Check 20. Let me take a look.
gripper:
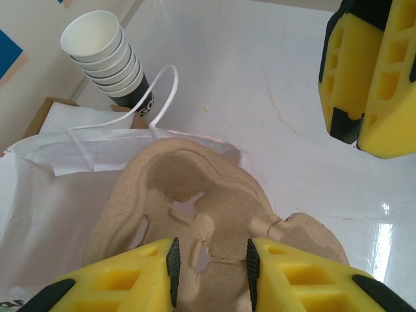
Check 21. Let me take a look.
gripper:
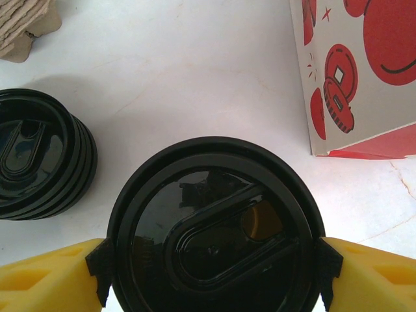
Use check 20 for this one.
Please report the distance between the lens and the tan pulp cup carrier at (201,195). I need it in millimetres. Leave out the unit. 179
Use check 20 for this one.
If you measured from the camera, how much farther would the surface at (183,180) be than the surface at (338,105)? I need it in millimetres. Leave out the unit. 30
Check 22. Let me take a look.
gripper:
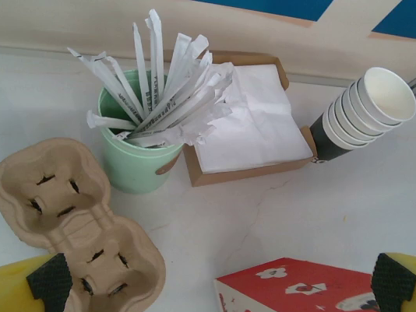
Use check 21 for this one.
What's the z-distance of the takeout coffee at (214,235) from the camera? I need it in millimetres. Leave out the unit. 94
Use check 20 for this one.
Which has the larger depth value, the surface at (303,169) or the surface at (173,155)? surface at (303,169)
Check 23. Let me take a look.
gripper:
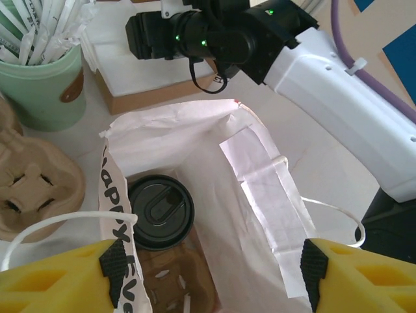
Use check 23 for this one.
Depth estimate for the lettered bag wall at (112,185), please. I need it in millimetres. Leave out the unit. 167
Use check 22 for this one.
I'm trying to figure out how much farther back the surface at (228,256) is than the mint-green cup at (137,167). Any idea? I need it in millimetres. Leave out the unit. 98
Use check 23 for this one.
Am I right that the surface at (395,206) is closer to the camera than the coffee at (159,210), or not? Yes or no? Yes
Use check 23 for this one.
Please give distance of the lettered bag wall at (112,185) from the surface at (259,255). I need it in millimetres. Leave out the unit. 164
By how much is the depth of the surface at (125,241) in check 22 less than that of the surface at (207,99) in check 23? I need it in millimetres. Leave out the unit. 178
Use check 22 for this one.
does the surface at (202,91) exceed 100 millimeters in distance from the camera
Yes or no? Yes
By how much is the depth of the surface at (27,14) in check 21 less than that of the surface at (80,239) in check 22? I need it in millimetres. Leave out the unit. 133
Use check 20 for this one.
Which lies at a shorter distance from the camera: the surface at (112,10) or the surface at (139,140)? surface at (139,140)
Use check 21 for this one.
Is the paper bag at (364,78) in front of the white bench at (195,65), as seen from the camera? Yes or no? Yes
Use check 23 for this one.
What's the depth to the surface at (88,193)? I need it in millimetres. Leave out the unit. 388
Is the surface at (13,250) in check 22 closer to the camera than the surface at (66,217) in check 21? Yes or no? No
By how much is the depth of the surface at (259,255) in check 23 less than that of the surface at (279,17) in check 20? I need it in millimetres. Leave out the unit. 318
